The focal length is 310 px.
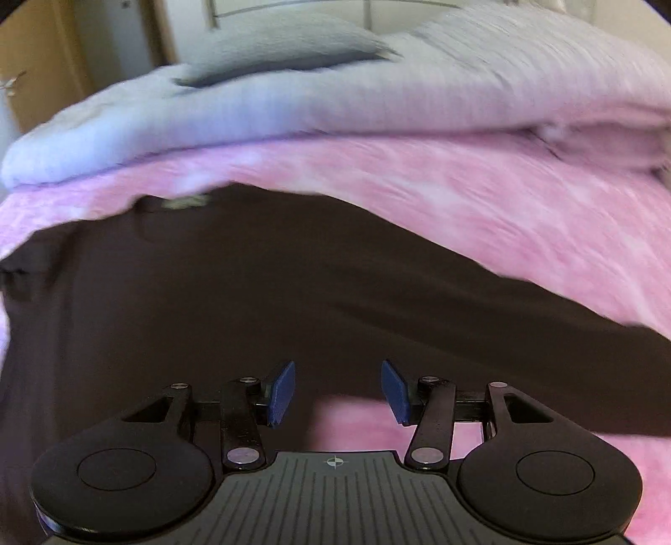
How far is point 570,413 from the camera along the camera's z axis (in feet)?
0.622

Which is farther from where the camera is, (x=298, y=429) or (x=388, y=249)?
(x=388, y=249)

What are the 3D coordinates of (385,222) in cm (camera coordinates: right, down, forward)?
(5.8, -7.3, 32.8)

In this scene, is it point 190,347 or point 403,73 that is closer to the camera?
point 190,347

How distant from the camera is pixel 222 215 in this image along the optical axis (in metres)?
0.363

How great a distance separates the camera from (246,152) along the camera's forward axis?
452 millimetres

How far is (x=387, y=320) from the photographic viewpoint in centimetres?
26.0

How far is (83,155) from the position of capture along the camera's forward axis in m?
0.478

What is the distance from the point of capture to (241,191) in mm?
384

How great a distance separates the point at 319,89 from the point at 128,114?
0.377m

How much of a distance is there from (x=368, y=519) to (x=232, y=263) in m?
0.301

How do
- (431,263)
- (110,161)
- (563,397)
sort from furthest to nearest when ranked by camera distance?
(110,161) > (431,263) > (563,397)

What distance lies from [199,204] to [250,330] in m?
0.216

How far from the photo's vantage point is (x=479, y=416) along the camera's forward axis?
80 millimetres

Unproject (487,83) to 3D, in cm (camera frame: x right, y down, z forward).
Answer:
(24.2, -32.2, 36.3)

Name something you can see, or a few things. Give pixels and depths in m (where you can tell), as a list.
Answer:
- grey pillow (285, 42): 0.399 m
- pale label (185, 202): 0.391 m
- folded white-lilac ribbed duvet (378, 101): 0.402 m
- pink cover (524, 210)

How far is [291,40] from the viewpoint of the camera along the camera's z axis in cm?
39.9

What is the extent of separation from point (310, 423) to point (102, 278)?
12.59 inches
